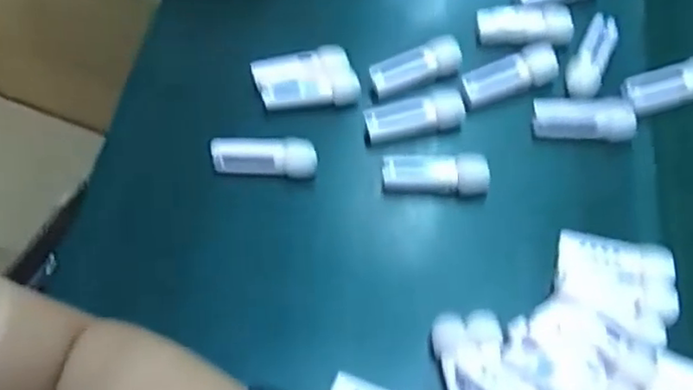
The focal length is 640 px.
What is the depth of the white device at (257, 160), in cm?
40.6
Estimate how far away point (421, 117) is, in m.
0.413
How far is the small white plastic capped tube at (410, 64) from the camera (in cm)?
43.5
